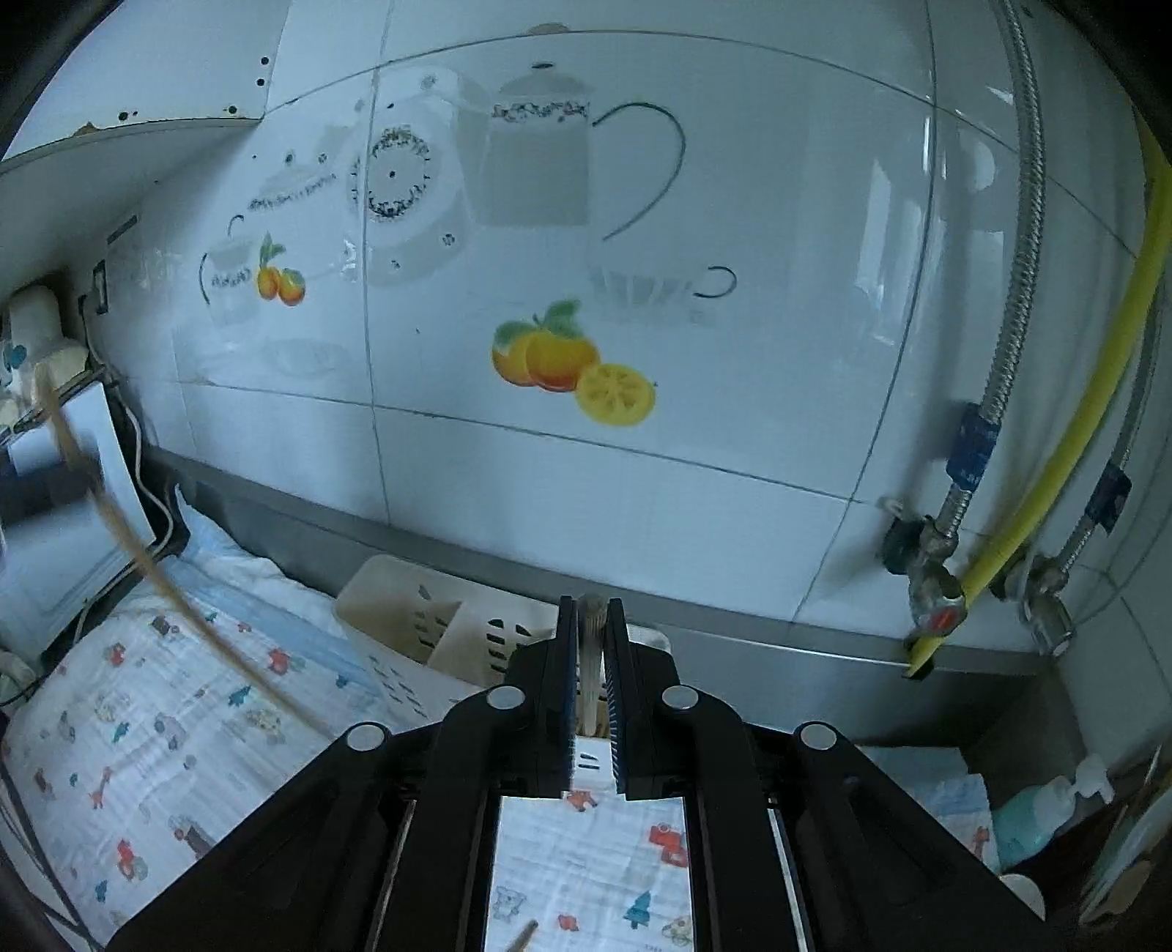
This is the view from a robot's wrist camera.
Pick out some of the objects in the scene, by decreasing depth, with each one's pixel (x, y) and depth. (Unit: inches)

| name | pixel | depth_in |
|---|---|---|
| white plastic basket | [432, 639] | 11.6 |
| metal valve | [937, 600] | 7.3 |

